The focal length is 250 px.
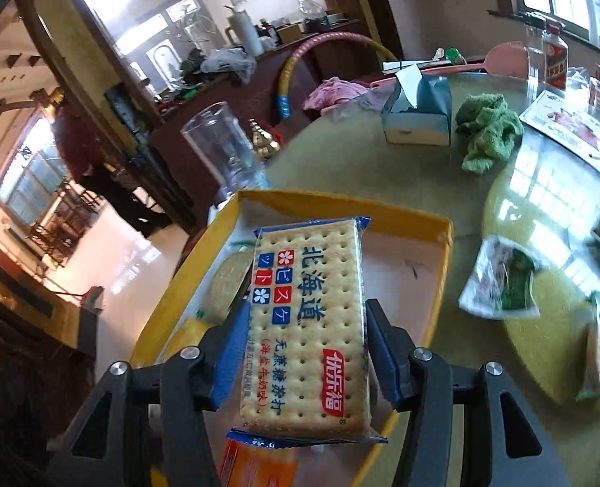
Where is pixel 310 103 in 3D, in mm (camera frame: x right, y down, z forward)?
(22, -303, 490)

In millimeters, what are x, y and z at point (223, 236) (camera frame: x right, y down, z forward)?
(-86, -8, 275)

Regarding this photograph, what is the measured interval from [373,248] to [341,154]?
167 mm

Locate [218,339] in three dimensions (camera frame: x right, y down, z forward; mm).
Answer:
(-29, 34, 82)

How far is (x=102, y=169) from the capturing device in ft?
5.128

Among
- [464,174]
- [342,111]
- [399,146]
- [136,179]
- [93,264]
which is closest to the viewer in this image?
[464,174]

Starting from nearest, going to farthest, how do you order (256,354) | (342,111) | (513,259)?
1. (256,354)
2. (513,259)
3. (342,111)

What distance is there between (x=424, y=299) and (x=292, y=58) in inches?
46.43

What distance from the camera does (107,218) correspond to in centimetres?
281.7

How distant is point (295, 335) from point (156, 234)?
2.206 metres

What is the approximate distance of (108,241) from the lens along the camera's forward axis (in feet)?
7.768

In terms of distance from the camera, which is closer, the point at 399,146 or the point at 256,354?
the point at 256,354

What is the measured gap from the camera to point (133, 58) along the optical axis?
2.788m

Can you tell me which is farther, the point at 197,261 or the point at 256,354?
the point at 197,261

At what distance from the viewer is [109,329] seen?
1483mm

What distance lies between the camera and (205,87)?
89.2 cm

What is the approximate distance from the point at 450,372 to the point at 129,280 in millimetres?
2214

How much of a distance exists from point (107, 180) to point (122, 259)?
2.489 ft

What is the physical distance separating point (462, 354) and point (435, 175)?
18.9 cm

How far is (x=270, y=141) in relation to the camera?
42.2 centimetres

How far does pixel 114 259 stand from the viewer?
204.2 centimetres

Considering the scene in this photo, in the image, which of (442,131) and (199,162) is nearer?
(442,131)

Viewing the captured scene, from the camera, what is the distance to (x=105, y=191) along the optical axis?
5.331ft
